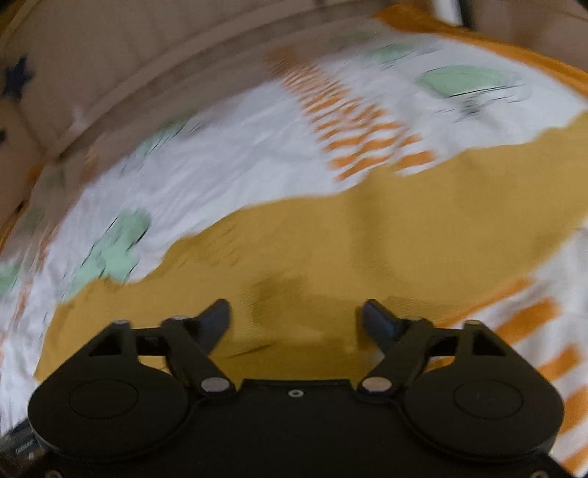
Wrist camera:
[INFO] the spot at pixel (313,21) depth (from camera) (millimetres): 778
[INFO] distance from camera to the spot at pixel (273,356) (millimetres): 155
[INFO] the spot at pixel (350,301) camera range (millimetres): 164
[INFO] camera range to the spot at pixel (308,286) (millimetres): 184
[INFO] Euclidean distance the spot at pixel (228,182) to the spot at pixel (313,21) (millimetres): 887
